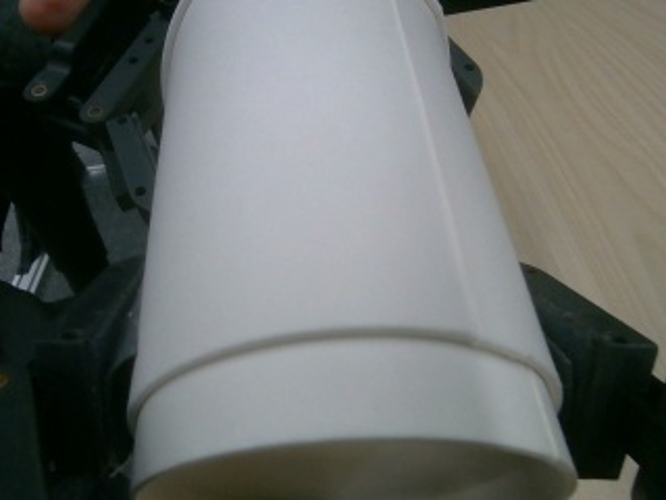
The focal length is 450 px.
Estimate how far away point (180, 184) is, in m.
0.073
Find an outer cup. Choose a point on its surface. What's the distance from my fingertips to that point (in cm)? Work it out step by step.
Where the fingertips would meet: pixel (309, 276), depth ≈ 11.2 cm
Outer cup: pixel (346, 378), depth ≈ 5.1 cm
Ahead = object depth − fingertip depth = 5.1 − 11.2 = -6.1 cm
Right of the fingertips ≈ -0.1 cm
Down from the fingertips ≈ 0.8 cm
Straight-line distance = √(ahead² + right² + down²) = √((-6.1)² + (-0.1)² + 0.8²) = 6.2 cm
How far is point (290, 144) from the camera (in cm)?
6.6
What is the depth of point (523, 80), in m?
0.333
